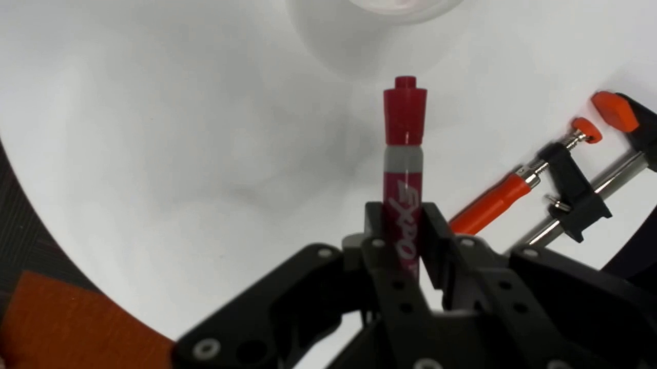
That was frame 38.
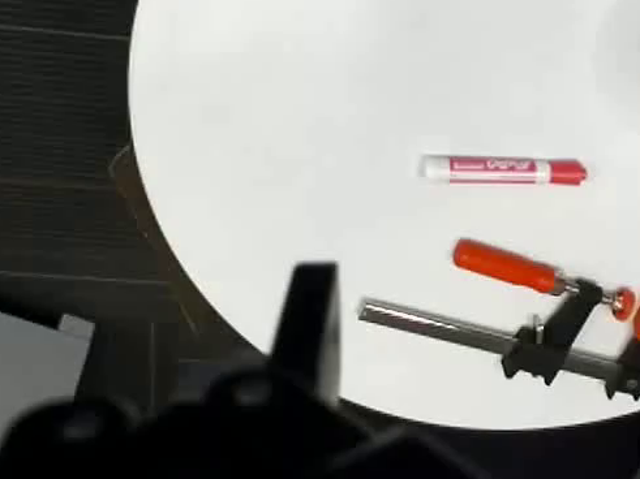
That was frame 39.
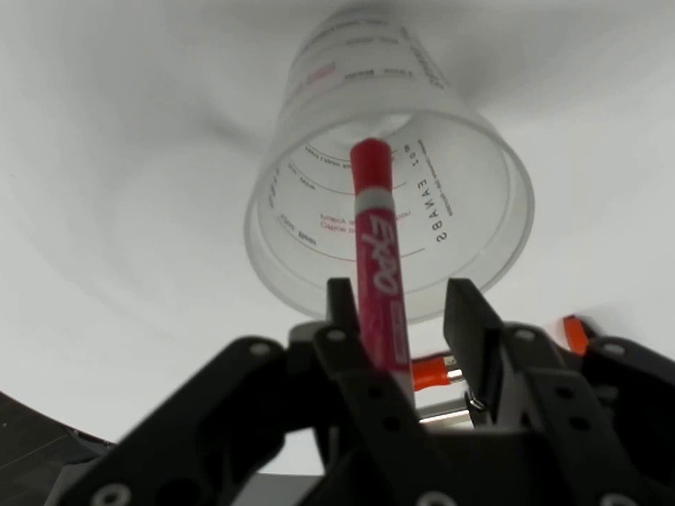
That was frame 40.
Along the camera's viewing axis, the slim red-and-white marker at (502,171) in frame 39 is 28 inches out.
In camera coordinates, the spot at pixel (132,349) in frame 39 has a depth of 66 inches.
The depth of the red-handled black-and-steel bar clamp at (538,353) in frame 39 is 31 inches.
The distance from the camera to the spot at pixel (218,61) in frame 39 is 26 inches.
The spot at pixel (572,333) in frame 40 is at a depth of 15 inches.
